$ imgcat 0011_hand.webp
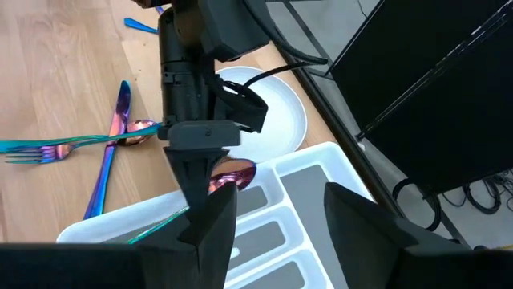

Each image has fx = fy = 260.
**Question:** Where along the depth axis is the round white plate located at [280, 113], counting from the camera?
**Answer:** 18.6in

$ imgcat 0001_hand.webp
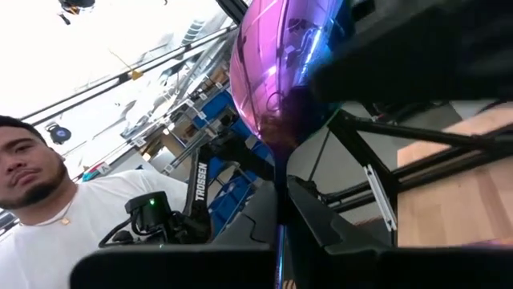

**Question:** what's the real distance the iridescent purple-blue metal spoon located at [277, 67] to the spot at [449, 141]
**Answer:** 22.9in

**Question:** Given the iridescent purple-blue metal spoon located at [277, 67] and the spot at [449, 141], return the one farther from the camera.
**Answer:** The spot at [449, 141]

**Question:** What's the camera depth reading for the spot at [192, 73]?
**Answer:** 187.9in

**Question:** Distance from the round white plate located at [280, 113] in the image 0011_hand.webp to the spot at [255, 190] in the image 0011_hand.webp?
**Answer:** 6.1in

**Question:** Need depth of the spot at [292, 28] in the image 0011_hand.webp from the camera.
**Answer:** 80.7in

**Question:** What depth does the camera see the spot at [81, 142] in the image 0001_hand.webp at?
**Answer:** 155.2in

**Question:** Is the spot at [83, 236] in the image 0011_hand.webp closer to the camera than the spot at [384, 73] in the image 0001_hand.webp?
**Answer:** No

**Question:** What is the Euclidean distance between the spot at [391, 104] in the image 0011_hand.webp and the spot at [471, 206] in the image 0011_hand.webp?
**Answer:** 37.0in

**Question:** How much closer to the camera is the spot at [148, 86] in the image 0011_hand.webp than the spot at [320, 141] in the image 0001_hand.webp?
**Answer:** 151.9in

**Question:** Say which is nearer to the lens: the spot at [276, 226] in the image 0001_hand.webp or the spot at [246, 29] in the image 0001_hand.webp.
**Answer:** The spot at [276, 226] in the image 0001_hand.webp

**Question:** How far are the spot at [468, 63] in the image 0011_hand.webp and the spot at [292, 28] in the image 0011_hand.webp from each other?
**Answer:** 50.3in

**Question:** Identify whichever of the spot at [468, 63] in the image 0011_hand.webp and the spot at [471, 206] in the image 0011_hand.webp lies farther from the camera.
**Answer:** The spot at [471, 206] in the image 0011_hand.webp

